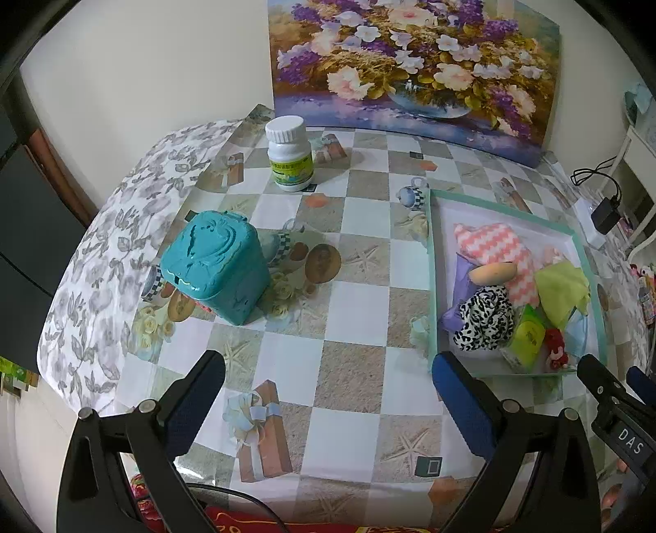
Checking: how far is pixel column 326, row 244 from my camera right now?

approx. 30.0 centimetres

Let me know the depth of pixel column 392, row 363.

approx. 22.9 centimetres

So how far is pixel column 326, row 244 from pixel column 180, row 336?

approx. 20.5 centimetres

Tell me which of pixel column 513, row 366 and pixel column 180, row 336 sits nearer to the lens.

pixel column 513, row 366

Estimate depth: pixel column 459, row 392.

approx. 8.0 centimetres

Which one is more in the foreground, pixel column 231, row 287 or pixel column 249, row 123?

pixel column 231, row 287

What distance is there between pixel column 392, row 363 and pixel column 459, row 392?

approx. 15.4 centimetres

